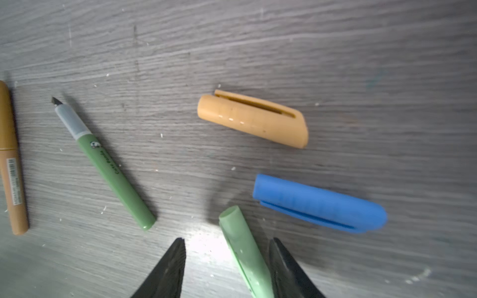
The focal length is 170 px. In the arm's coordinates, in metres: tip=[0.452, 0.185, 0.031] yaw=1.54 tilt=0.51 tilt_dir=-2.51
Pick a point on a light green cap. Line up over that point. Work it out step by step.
Light green cap: at (242, 250)
Going straight down, the gripper lands at: (226, 244)
Error right in the picture ≈ 0.009 m
Error up in the picture ≈ -0.002 m
Picture right, in the arm's axes = (cos(yaw), sin(yaw)) = (cos(1.54), sin(1.54)) = (0.031, 1.000)
Picture up, in the arm's axes = (-sin(yaw), cos(yaw)) = (-1.000, 0.031)
Move = error right × picture right + error up × picture up = 0.009 × (0.031, 1.000) + (-0.002) × (-1.000, 0.031) = (0.002, 0.009) m
Target = tip + move = (0.452, 0.185) + (0.002, 0.009) = (0.454, 0.194) m
Distance to move = √(0.002² + 0.009²) = 0.009 m
Already lined up (within 0.02 m)? 0.009 < 0.02, so yes
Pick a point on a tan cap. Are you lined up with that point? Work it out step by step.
Tan cap: at (253, 118)
Going straight down, the gripper lands at: (226, 244)
Error right in the picture ≈ 0.015 m
Error up in the picture ≈ 0.066 m
Picture right, in the arm's axes = (cos(yaw), sin(yaw)) = (cos(1.54), sin(1.54)) = (0.031, 1.000)
Picture up, in the arm's axes = (-sin(yaw), cos(yaw)) = (-1.000, 0.031)
Move = error right × picture right + error up × picture up = 0.015 × (0.031, 1.000) + 0.066 × (-1.000, 0.031) = (-0.066, 0.017) m
Target = tip + move = (0.452, 0.185) + (-0.066, 0.017) = (0.386, 0.202) m
Distance to move = √((-0.066)² + 0.017²) = 0.068 m
Lined up (within 0.02 m)? 0.068 ≥ 0.02, so no
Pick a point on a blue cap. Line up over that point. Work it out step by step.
Blue cap: at (317, 204)
Going straight down, the gripper lands at: (226, 244)
Error right in the picture ≈ 0.046 m
Error up in the picture ≈ 0.027 m
Picture right, in the arm's axes = (cos(yaw), sin(yaw)) = (cos(1.54), sin(1.54)) = (0.031, 1.000)
Picture up, in the arm's axes = (-sin(yaw), cos(yaw)) = (-1.000, 0.031)
Move = error right × picture right + error up × picture up = 0.046 × (0.031, 1.000) + 0.027 × (-1.000, 0.031) = (-0.026, 0.047) m
Target = tip + move = (0.452, 0.185) + (-0.026, 0.047) = (0.426, 0.232) m
Distance to move = √((-0.026)² + 0.047²) = 0.054 m
Already lined up (within 0.02 m)? 0.054 ≥ 0.02, so no
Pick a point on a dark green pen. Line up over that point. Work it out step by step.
Dark green pen: at (113, 175)
Going straight down, the gripper lands at: (226, 244)
Error right in the picture ≈ -0.085 m
Error up in the picture ≈ 0.032 m
Picture right, in the arm's axes = (cos(yaw), sin(yaw)) = (cos(1.54), sin(1.54)) = (0.031, 1.000)
Picture up, in the arm's axes = (-sin(yaw), cos(yaw)) = (-1.000, 0.031)
Move = error right × picture right + error up × picture up = -0.085 × (0.031, 1.000) + 0.032 × (-1.000, 0.031) = (-0.035, -0.084) m
Target = tip + move = (0.452, 0.185) + (-0.035, -0.084) = (0.417, 0.101) m
Distance to move = √((-0.035)² + (-0.084)²) = 0.091 m
Already lined up (within 0.02 m)? 0.091 ≥ 0.02, so no
